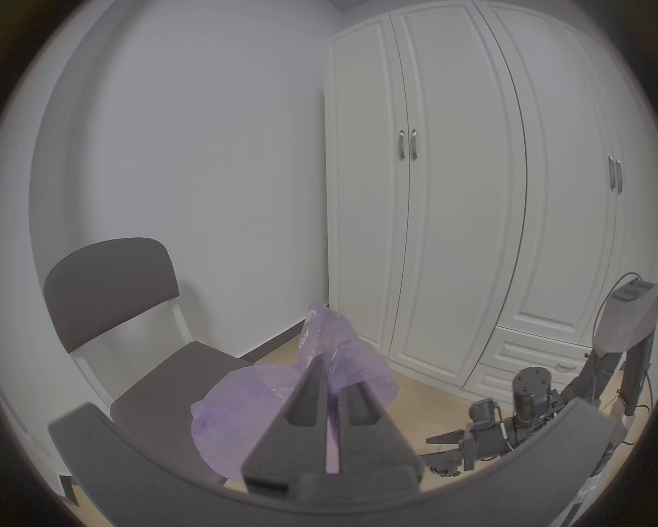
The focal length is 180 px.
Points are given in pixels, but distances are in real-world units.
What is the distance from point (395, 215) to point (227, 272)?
751 mm

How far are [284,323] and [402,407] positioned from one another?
0.788 meters

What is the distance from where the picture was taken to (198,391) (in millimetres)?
309

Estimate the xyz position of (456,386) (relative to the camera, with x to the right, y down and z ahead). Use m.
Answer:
(0.607, 0.576, 0.619)

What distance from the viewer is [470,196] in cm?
45.7

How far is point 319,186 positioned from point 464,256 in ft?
2.904

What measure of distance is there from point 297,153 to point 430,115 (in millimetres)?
692

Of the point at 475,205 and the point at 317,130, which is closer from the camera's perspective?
the point at 475,205

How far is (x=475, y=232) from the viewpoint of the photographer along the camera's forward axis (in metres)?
0.476

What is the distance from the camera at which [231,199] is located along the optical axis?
68.2cm

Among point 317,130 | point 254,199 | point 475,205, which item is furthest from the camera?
point 317,130

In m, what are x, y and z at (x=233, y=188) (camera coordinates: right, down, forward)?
(-0.410, -0.329, 0.676)

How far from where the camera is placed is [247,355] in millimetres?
867

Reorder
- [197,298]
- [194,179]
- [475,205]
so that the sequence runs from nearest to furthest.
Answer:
[475,205] → [194,179] → [197,298]

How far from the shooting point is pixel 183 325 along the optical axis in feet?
1.535

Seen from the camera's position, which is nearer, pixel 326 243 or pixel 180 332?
pixel 180 332

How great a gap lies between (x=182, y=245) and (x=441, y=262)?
3.191 ft

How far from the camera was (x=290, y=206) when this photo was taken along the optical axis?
92.9 cm

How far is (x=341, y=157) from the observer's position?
72.1 cm

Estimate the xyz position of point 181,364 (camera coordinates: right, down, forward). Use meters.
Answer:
(-0.418, 0.284, 0.371)

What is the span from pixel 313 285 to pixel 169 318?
845mm

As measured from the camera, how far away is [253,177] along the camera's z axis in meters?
0.734
